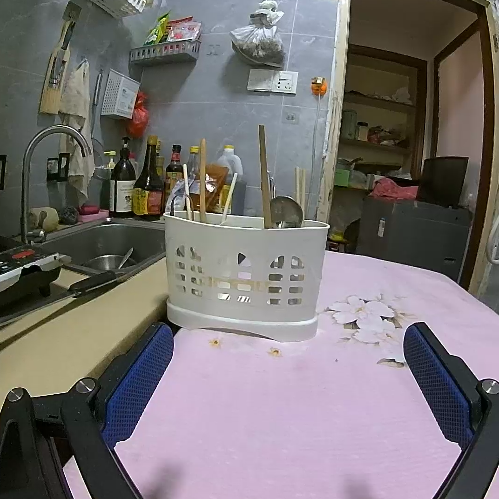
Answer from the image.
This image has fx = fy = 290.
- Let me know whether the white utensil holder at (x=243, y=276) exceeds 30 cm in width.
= No.
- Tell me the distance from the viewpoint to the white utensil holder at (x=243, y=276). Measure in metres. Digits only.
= 0.294
